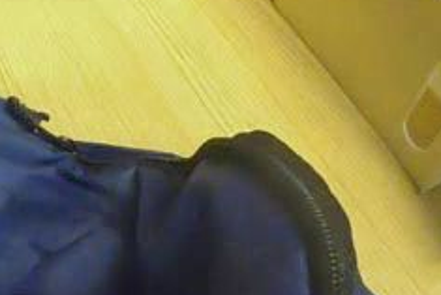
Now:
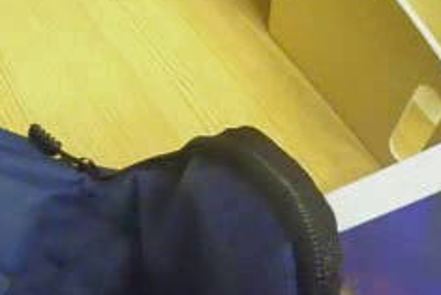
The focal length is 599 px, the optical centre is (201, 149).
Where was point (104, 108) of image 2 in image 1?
[90, 74]
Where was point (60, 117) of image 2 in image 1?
[42, 81]
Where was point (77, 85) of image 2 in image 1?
[63, 49]
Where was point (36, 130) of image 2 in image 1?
[17, 101]
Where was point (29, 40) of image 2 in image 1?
[16, 2]
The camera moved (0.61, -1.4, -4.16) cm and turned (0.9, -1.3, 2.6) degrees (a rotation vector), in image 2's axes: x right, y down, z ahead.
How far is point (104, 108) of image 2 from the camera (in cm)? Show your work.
Match in image 1: (90, 74)
Lens distortion: too large to triangulate
Depth by eye ≈ 50.5 cm
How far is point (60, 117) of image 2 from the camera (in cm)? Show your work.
Match in image 1: (42, 81)
Lens distortion: too large to triangulate
Depth by eye ≈ 49.9 cm
